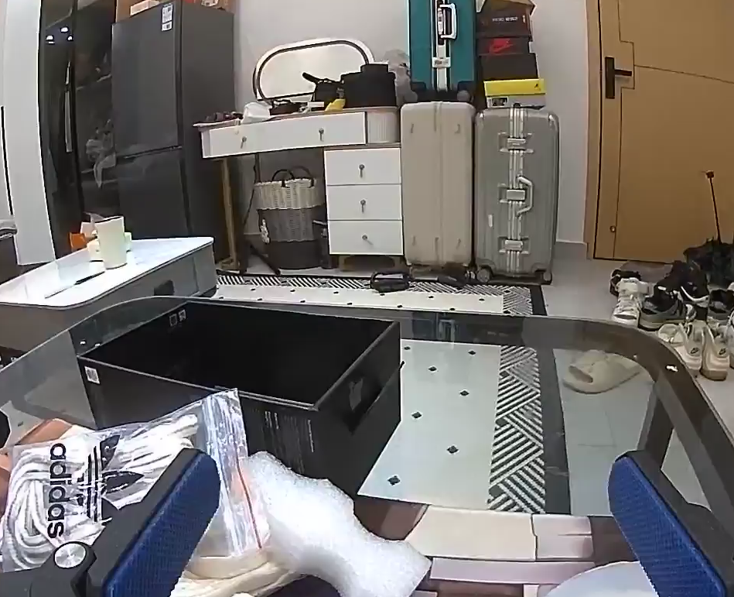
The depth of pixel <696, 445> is 26 centimetres.
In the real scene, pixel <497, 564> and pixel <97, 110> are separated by 294 centimetres, point to point.
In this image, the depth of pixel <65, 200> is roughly 252 centimetres.
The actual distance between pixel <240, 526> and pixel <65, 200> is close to 310 centimetres.
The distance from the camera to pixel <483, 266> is 194 centimetres.
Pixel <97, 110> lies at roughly 229 centimetres from the camera.
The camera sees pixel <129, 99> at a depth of 211 centimetres.
